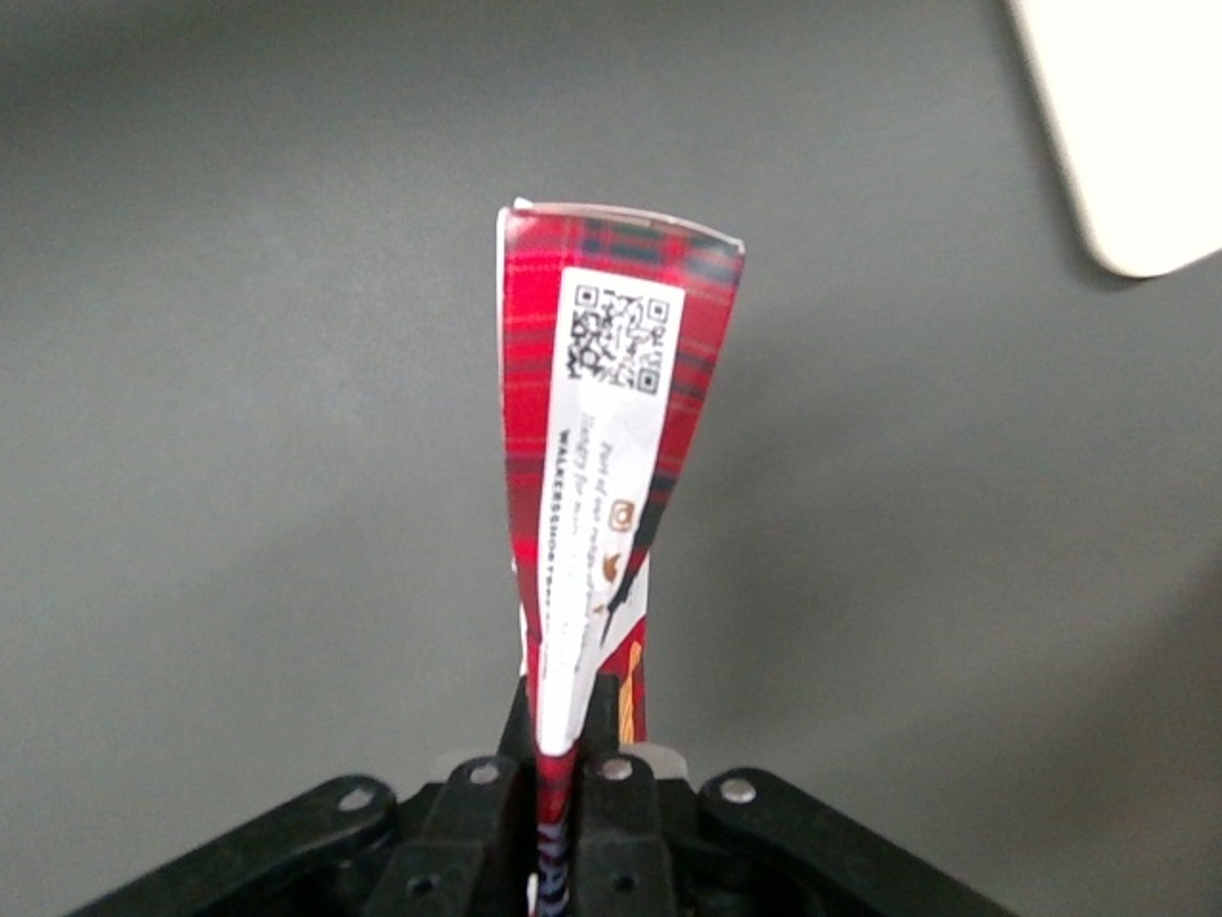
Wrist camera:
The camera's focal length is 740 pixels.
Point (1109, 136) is 0.0 inches above the floor.
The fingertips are 9.6 inches off the floor.
